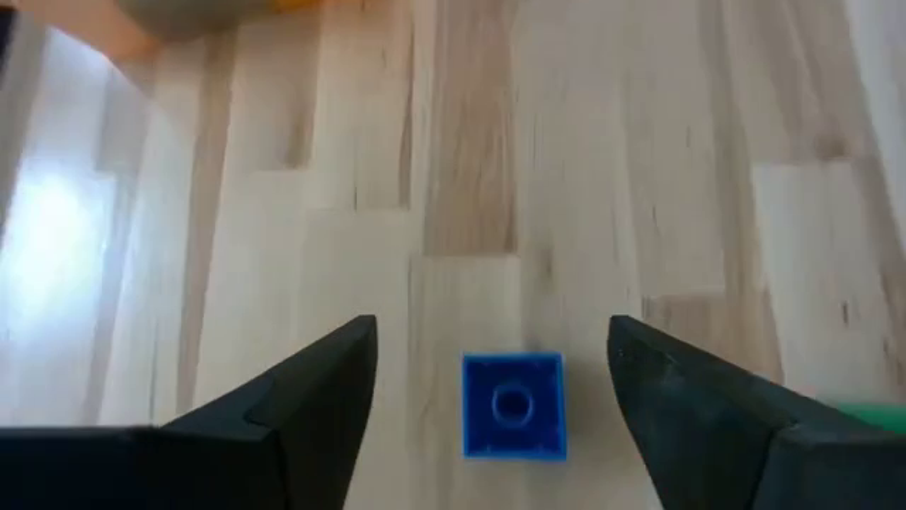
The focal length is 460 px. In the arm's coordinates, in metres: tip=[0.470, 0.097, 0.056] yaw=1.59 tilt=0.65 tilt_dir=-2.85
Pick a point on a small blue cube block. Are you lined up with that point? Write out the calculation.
Small blue cube block: pixel (513, 405)
Going straight down, the gripper lands at: (513, 351)
Offset right in the picture ≈ -0.001 m
Offset up in the picture ≈ -0.017 m
Picture right, in the arm's axes = (cos(yaw), sin(yaw)) = (cos(1.59), sin(1.59)) = (-0.019, 1.000)
Picture up, in the arm's axes = (-sin(yaw), cos(yaw)) = (-1.000, -0.019)
Move = offset right * picture right + offset up * picture up = -0.001 * (-0.019, 1.000) + (-0.017) * (-1.000, -0.019) = (0.017, -0.001) m
Target = tip + move = (0.470, 0.097) + (0.017, -0.001) = (0.487, 0.096) m
Length of the move = sqrt(0.017^2 + (-0.001)^2) = 0.017 m
Lined up (within 0.02 m)? 0.017 < 0.02, so yes
